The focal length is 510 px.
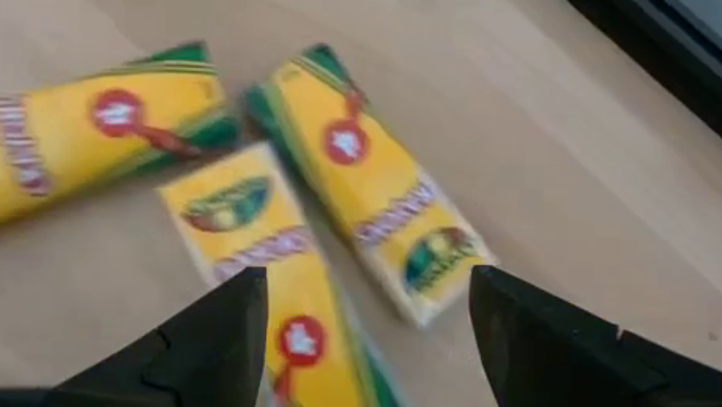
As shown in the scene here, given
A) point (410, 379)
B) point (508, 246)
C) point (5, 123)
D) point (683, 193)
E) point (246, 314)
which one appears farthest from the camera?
point (683, 193)

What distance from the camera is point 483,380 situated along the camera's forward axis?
174mm

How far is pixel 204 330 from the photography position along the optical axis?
7.3 cm

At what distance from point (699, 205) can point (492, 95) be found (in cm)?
9.6

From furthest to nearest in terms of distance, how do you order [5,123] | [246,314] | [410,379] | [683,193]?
1. [683,193]
2. [410,379]
3. [5,123]
4. [246,314]

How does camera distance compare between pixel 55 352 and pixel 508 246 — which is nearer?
pixel 55 352

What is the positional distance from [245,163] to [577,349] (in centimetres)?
11.4

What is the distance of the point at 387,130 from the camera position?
6.80 inches

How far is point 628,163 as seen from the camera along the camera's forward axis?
8.48 inches

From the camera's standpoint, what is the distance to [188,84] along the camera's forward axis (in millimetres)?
156

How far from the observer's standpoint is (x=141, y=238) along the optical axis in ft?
0.52

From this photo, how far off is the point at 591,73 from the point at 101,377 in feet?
0.73

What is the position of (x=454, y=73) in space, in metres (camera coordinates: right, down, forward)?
(0.037, -0.052, 0.206)

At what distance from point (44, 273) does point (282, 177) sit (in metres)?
0.08

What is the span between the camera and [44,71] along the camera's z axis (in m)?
0.17

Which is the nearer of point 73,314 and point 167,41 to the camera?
point 73,314

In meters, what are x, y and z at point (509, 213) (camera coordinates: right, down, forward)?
(0.055, 0.004, 0.195)

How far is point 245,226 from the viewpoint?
0.15 meters

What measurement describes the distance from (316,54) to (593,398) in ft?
0.44

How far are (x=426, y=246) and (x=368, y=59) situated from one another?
7.9 cm

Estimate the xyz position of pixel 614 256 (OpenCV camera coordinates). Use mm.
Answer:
(95, 20, 201)

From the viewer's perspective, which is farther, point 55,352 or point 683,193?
point 683,193

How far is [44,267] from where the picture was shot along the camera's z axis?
0.15m
